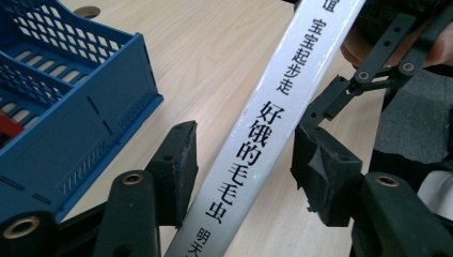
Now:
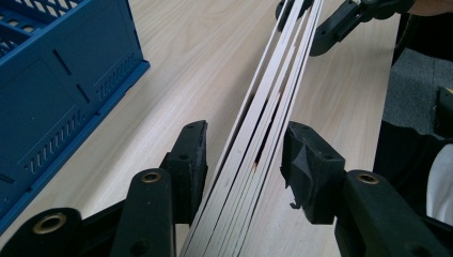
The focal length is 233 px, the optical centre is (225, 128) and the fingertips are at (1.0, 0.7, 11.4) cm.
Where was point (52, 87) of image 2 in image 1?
[84, 125]
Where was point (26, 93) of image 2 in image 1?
[65, 132]
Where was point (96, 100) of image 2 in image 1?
[117, 131]
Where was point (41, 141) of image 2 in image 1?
[73, 169]
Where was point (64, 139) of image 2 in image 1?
[90, 166]
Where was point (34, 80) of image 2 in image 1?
[72, 121]
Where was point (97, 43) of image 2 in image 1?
[121, 86]
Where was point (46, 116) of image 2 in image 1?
[78, 148]
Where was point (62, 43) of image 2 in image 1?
[94, 90]
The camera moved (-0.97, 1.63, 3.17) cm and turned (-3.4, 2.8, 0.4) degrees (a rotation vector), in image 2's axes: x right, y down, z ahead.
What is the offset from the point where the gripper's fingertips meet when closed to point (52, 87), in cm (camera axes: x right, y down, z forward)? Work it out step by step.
In image 1: (84, 125)
Lens distortion: small
With the camera's turn undone = (84, 125) rotated by (3.4, -2.8, -0.4) degrees = (68, 112)
Shift in y = 112 − 87 = 25 px
Pixels from centre = 112 − 128 = -16 px
Depth = (focal length × move down − pixels from centre × move ahead) ÷ shift = (233 × 1.63 − (-16) × 3.17) ÷ 25 = (379.79 − (-50.72)) ÷ 25 = 430.51 ÷ 25 = 17.2 cm
Right of the camera = (x − centre x) × depth ÷ focal length = (52 − 225) × 17.2 ÷ 233 = -12.8 cm
Down from the camera = (y − centre y) × depth ÷ focal length = (87 − 128) × 17.2 ÷ 233 = -3.0 cm
Offset = (right, down, depth) − fingertips = (-12.8, -3.0, 17.2) − (1.0, 0.7, 11.4) = (-13.8, -3.7, 5.8) cm
Between the fingers? no
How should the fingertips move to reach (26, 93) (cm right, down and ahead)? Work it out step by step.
In image 1: (65, 132)
Lens distortion: small
With the camera's turn undone = (65, 132) rotated by (3.4, -2.8, -0.4) degrees = (48, 119)
Shift in y = 119 − 93 = 26 px
Pixels from centre = 119 − 128 = -9 px
Depth = (focal length × move down − pixels from centre × move ahead) ÷ shift = (233 × 1.63 − (-9) × 3.17) ÷ 26 = (379.79 − (-28.53)) ÷ 26 = 408.32 ÷ 26 = 15.7 cm
Right of the camera ≈ -13.6 cm
Down from the camera ≈ -2.4 cm
Offset = (right, down, depth) − fingertips = (-13.6, -2.4, 15.7) − (1.0, 0.7, 11.4) = (-14.6, -3.1, 4.3) cm
Between the fingers? no
